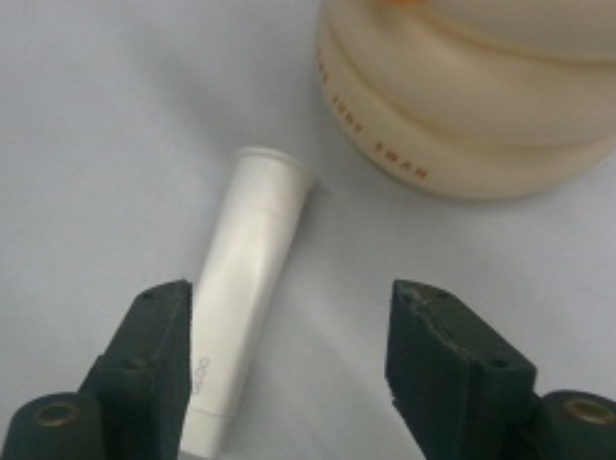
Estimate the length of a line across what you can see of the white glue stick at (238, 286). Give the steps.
Actual size ≈ 8.7 cm
Opposite edges: (188, 450), (279, 155)
Size in pixels = sqrt((279 - 188)^2 + (450 - 155)^2) = 309 px
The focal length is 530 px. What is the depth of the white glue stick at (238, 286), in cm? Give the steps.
Depth = focal length * actual size / size in pixels = 530 * 8.7 / 309 = 14.9 cm
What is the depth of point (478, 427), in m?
0.073
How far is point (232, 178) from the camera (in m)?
0.159
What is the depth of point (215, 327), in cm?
14.7
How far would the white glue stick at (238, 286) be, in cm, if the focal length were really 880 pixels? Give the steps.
Depth = focal length * actual size / size in pixels = 880 * 8.7 / 309 = 24.8 cm
